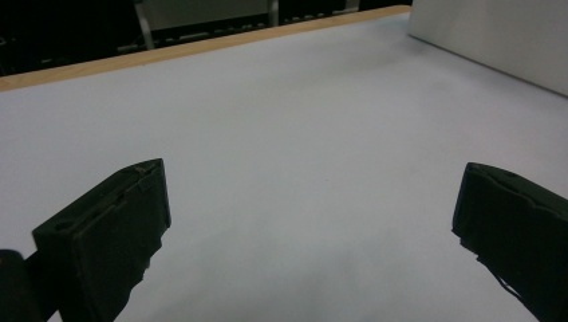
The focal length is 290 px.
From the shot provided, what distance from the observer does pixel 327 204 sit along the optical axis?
7.99 inches

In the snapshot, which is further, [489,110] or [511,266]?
[489,110]

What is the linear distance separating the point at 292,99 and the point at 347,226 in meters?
0.162

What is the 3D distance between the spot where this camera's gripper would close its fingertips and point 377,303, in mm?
88

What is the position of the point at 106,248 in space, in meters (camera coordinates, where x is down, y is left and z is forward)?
(0.019, 0.039, 0.064)

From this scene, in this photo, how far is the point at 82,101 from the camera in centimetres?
29.6

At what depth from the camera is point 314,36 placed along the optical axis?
44.9 cm

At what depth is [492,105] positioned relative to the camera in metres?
0.308

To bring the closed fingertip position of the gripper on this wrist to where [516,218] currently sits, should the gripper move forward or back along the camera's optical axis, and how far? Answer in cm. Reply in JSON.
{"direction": "back", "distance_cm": 4.3}

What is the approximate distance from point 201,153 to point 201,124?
0.140ft

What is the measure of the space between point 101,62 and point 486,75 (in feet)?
1.681

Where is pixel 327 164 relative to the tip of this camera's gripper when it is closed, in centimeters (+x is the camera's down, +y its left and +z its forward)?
(-0.5, -2.5, 12.1)

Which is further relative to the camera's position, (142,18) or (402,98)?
(142,18)

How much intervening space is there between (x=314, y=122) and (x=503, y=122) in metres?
0.187

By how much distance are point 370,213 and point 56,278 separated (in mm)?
175

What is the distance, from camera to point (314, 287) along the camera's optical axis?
159mm

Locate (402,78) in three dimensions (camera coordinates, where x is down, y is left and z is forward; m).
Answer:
(-0.100, -0.143, 0.349)

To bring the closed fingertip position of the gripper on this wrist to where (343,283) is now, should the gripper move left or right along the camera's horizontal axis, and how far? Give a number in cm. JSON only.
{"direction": "right", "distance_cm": 2.4}

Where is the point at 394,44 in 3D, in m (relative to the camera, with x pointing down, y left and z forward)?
(-0.172, -0.163, 0.428)

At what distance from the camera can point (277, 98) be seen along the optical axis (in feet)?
1.010

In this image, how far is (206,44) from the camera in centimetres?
46.3

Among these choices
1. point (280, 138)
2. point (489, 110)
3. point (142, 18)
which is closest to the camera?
point (280, 138)

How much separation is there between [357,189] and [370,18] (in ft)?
1.498

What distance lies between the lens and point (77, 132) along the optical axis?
0.843ft

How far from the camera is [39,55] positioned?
1.616 m

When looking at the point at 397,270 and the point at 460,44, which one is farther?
the point at 460,44

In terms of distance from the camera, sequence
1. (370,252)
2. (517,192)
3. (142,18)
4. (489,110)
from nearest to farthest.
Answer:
(517,192) < (370,252) < (489,110) < (142,18)
